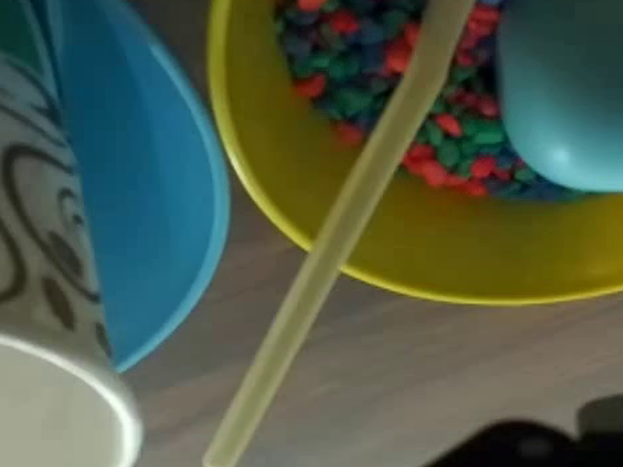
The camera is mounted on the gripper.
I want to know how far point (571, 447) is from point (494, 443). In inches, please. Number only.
0.4
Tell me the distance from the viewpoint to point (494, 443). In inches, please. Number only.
4.6
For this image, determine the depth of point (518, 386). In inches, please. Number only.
17.5
